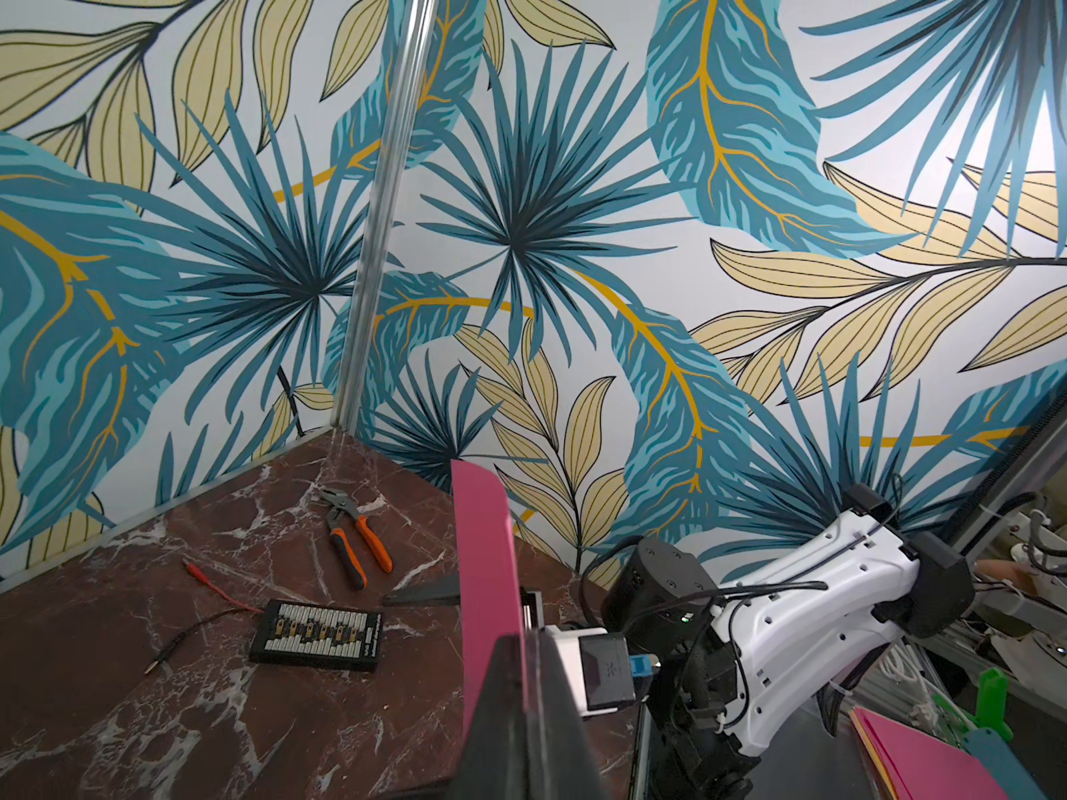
Check the length of the black connector board. Answer in m.
Best guess, 0.141 m.
What's the distance to the black connector board from the camera position? Answer in m.
0.552 m from the camera.
